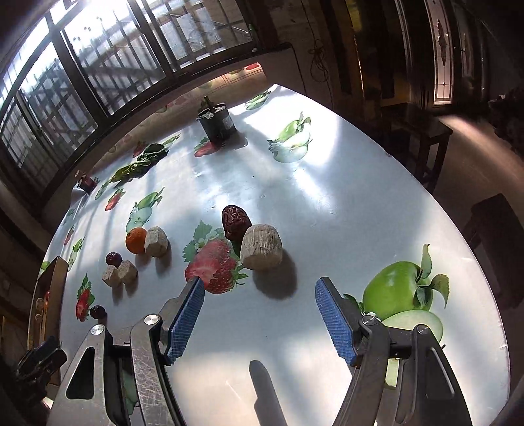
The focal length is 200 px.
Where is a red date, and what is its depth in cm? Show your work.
Pixel: (235, 221)
Endpoints: (225, 237), (242, 209)
Size in pixels = sqrt((242 - 225)**2 + (237 - 209)**2) = 33 px
Actual size ~ 3.0 cm
Depth = focal length * actual size / size in pixels = 200 * 3.0 / 33 = 18.2 cm
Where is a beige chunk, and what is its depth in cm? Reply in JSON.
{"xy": [261, 246], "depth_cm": 14.6}
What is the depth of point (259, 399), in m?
0.103
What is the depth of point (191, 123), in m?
0.504
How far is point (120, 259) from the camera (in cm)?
23.5
